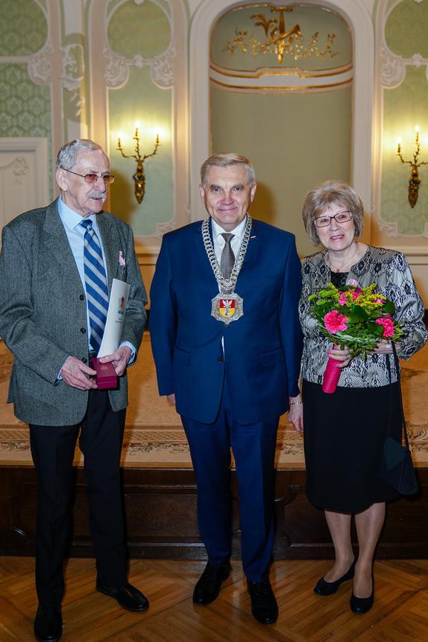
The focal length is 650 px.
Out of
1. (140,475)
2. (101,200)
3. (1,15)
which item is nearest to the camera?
(101,200)

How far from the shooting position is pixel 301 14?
762cm

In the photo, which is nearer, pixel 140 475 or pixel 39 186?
pixel 140 475

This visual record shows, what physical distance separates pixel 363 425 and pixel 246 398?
428 mm

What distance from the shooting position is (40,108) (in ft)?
22.4

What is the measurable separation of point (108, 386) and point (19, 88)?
5.67 m

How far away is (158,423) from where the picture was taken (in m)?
3.87

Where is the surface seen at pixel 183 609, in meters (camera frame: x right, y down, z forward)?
(-0.12, 1.09, 2.48)

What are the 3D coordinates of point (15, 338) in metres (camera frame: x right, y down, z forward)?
(-0.65, 0.06, 2.12)

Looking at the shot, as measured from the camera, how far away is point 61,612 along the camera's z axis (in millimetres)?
2430

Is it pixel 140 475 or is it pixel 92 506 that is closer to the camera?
pixel 92 506

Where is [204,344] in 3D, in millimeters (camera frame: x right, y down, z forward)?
(-33, 84, 2308)

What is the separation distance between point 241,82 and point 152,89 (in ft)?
4.99

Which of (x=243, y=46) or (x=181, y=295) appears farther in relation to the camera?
(x=243, y=46)

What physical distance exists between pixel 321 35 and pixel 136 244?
3385 mm

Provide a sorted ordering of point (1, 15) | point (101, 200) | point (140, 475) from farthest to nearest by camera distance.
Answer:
1. point (1, 15)
2. point (140, 475)
3. point (101, 200)

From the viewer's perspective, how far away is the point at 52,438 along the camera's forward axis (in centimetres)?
221

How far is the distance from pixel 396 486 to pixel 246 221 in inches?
42.2

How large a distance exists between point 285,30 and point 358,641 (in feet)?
23.5

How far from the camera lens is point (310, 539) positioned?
2.88m

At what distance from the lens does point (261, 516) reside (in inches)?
94.2

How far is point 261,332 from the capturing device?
91.0 inches

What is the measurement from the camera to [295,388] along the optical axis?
243cm
